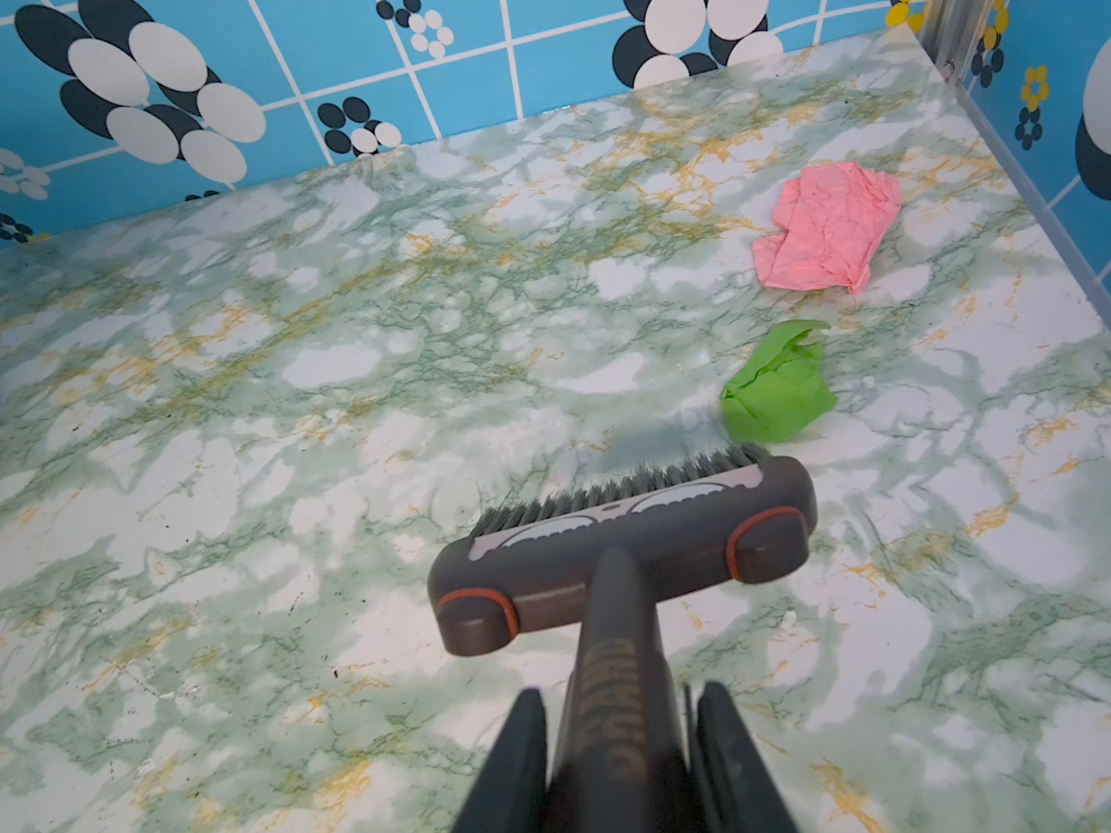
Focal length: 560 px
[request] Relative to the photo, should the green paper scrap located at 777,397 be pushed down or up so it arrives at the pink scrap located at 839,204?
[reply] up
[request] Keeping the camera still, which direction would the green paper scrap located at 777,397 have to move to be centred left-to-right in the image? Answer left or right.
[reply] left
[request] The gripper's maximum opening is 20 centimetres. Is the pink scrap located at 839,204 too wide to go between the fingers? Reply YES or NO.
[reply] NO
